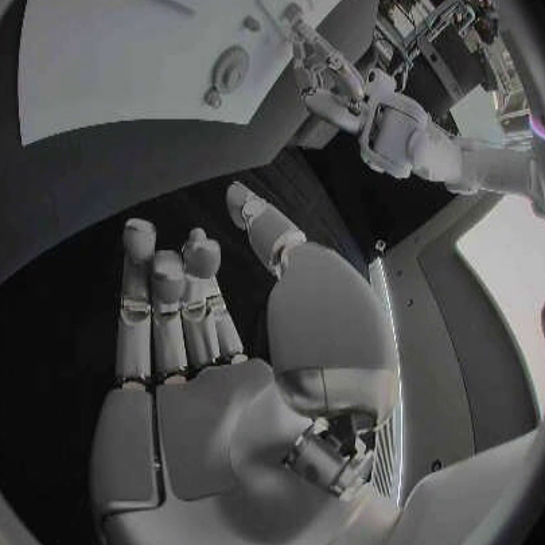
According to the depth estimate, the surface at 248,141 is 0.451 m from the camera.
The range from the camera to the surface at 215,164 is 0.408 m.
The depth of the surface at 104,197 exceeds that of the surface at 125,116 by 0.054 m.
